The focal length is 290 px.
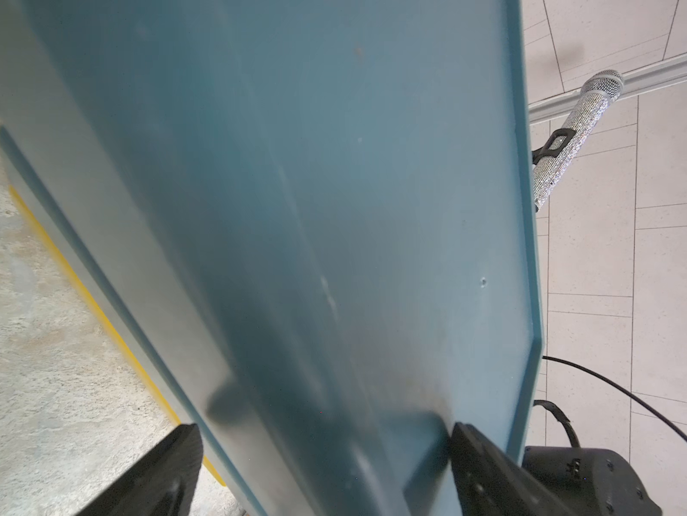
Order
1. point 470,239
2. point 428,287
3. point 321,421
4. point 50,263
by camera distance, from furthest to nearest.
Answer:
1. point 50,263
2. point 470,239
3. point 428,287
4. point 321,421

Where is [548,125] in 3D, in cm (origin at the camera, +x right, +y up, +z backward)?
(52.9, 32.1, -77.5)

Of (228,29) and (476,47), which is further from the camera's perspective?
(476,47)

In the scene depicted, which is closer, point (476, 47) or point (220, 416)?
point (220, 416)

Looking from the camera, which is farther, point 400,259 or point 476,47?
point 476,47

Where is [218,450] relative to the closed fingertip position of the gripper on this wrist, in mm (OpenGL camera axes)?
(-41, -14, -7)

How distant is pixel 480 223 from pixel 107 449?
266 millimetres

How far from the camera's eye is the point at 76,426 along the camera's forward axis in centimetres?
17.8

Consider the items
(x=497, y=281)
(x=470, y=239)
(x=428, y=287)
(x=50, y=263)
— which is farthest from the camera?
(x=50, y=263)

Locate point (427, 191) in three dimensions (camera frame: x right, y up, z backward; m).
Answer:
(0.023, 0.018, -0.082)

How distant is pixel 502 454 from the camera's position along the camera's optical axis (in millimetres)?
76

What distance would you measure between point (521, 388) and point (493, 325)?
0.07m

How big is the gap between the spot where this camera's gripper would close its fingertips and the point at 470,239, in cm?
7.8

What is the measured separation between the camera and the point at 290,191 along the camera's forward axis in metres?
0.05

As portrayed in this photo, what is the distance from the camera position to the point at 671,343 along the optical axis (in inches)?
25.05

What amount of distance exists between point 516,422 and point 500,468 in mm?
107

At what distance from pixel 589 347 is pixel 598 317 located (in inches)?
2.88

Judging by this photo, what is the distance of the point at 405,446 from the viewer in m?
0.08

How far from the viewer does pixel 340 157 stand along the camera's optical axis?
5.6cm

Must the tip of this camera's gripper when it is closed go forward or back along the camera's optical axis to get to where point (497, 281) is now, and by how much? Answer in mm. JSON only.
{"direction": "forward", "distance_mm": 39}

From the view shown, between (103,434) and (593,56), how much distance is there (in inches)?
36.06

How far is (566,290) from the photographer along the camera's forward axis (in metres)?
0.76

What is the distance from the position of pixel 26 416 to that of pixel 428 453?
0.751 ft

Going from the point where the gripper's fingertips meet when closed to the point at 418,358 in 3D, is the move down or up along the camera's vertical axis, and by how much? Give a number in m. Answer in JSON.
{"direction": "up", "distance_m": 0.023}

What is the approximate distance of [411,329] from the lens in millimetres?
83

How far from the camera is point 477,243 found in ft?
0.37

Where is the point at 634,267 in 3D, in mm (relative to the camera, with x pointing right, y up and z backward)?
(646, -19, -668)
